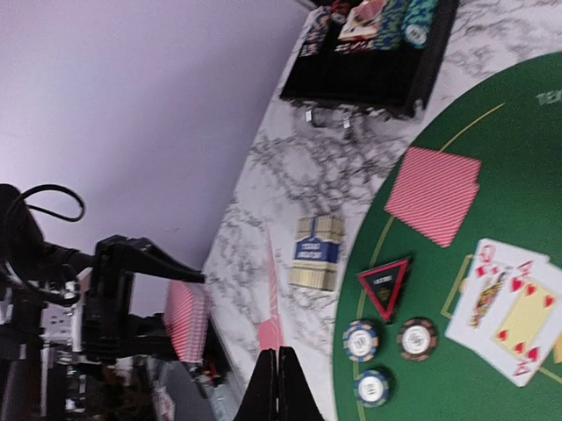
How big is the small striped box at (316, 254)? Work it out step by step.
Real span ≈ 8.8 cm
Edge pixels: (311, 287), (322, 216)
Span in the image = sqrt((322 - 311)^2 + (287 - 216)^2) = 72 px
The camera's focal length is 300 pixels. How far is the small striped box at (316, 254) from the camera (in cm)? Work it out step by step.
Distance = focal length * real span / span in the image = 300 * 8.8 / 72 = 36.7 cm
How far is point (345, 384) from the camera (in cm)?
28.6
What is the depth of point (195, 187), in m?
0.68
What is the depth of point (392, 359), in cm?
25.1
